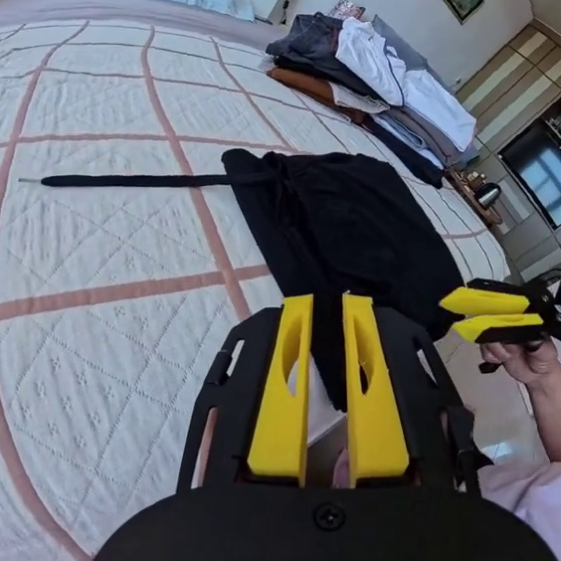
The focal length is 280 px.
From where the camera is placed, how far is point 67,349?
17.0 cm

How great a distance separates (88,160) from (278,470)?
13.83 inches

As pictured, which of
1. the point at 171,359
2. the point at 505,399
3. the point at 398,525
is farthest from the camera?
the point at 505,399

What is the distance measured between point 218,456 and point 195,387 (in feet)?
0.53

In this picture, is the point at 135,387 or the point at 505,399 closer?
the point at 135,387

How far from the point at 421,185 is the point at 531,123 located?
13.067 ft

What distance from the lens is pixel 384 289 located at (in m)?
0.36

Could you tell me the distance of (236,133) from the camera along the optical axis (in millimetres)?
429

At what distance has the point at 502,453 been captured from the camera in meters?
1.24

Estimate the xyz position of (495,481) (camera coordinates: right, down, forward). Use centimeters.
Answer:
(31.6, 30.1, 26.5)

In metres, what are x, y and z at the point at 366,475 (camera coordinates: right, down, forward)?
(0.020, 0.047, 0.055)

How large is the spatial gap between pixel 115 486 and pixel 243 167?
349 millimetres

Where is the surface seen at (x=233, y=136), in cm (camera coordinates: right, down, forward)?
(-8.0, -23.0, 41.9)

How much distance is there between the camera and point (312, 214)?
360 mm

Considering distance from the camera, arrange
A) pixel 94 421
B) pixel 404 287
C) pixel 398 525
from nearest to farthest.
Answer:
pixel 398 525, pixel 94 421, pixel 404 287

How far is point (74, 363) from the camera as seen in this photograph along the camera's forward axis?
0.553 feet

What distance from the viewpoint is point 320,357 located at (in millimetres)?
276

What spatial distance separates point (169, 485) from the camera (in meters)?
0.17

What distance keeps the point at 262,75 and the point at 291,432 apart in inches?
35.21

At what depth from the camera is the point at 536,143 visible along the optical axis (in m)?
2.59

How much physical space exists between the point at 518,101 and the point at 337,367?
4.79 m

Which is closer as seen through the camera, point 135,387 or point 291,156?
point 135,387
